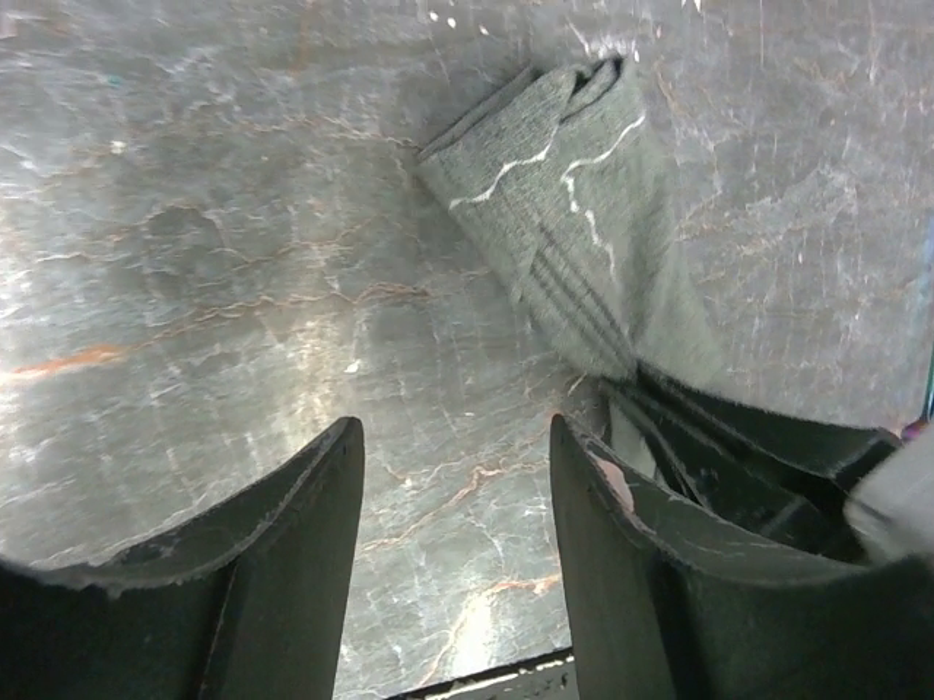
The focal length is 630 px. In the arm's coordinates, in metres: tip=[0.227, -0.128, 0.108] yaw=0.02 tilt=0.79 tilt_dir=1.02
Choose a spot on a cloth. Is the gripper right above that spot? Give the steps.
Cloth: pixel (540, 171)
Going straight down, the gripper lands at: (327, 345)
Offset right in the picture: about 0.080 m
Offset up in the picture: about 0.062 m
Picture right, in the arm's axes = (cos(yaw), sin(yaw)) = (cos(0.02), sin(0.02)) = (1.000, 0.020)
Picture up, in the arm's axes = (-sin(yaw), cos(yaw)) = (-0.020, 1.000)
Move = offset right * picture right + offset up * picture up = 0.080 * (1.000, 0.020) + 0.062 * (-0.020, 1.000) = (0.079, 0.064) m
Target = tip + move = (0.227, -0.128) + (0.079, 0.064) = (0.306, -0.064) m
Distance to move = sqrt(0.079^2 + 0.064^2) = 0.102 m
Lined up (within 0.02 m)? 0.102 >= 0.02, so no
